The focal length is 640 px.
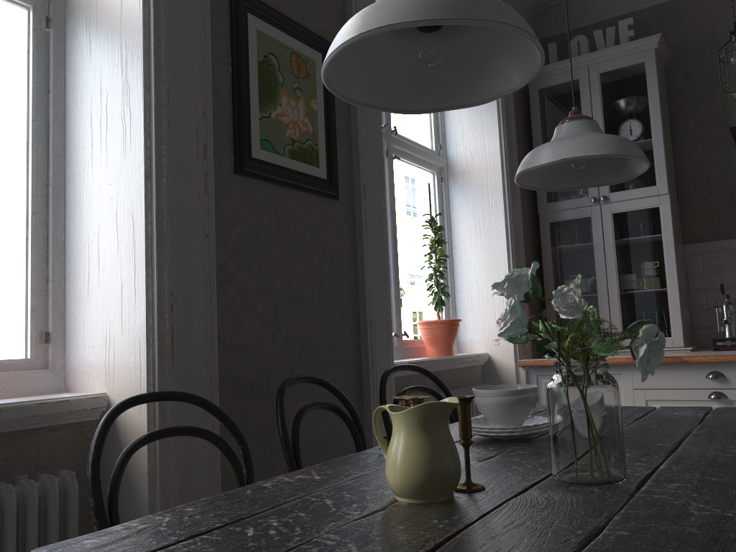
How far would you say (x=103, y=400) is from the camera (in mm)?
1693

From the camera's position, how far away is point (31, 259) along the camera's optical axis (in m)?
1.81

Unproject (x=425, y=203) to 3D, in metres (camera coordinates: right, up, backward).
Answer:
(0.54, 1.29, -11.38)

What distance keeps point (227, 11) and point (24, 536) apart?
5.14ft

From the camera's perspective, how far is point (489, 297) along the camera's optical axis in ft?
12.6

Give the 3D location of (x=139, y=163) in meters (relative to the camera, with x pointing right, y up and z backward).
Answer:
(-0.68, 0.30, -1.69)

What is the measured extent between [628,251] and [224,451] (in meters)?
3.04

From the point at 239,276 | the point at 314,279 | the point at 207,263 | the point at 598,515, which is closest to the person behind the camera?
the point at 598,515

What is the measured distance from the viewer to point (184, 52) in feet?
5.91

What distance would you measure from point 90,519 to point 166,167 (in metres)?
0.96

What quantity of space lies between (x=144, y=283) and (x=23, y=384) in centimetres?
45

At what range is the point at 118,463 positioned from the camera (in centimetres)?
130

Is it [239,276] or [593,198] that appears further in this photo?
[593,198]

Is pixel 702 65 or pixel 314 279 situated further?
pixel 702 65

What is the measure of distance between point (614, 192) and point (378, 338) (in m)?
2.16

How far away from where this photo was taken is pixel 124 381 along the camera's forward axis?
65.8 inches

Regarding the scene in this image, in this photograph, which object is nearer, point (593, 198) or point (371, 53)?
point (371, 53)

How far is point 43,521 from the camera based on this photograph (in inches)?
59.9

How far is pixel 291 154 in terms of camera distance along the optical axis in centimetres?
219

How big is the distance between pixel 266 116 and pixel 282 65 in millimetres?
223

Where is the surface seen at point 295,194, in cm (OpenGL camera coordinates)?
(-35, 28, -220)

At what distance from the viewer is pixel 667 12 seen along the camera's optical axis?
166 inches

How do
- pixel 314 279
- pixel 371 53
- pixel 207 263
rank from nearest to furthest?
1. pixel 371 53
2. pixel 207 263
3. pixel 314 279
